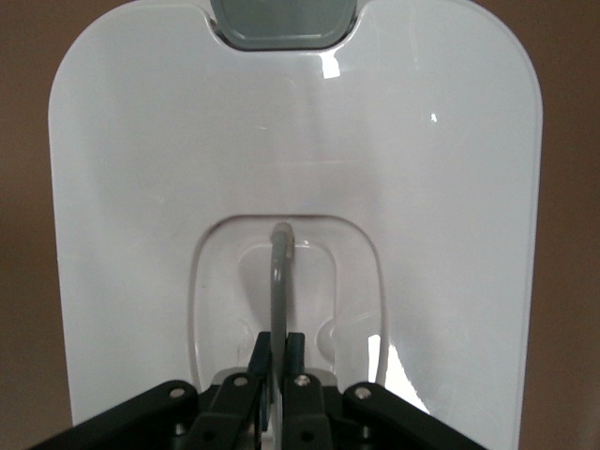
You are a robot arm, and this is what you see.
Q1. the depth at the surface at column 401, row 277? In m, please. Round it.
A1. 0.17 meters

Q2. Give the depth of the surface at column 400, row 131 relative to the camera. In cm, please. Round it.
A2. 16 centimeters

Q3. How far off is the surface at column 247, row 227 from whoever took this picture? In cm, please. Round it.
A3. 17 centimeters

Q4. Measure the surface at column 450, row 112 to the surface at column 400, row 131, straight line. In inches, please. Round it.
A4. 1 inch

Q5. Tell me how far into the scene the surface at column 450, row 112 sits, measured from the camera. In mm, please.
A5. 155 millimeters

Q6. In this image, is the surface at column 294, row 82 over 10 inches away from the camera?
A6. no

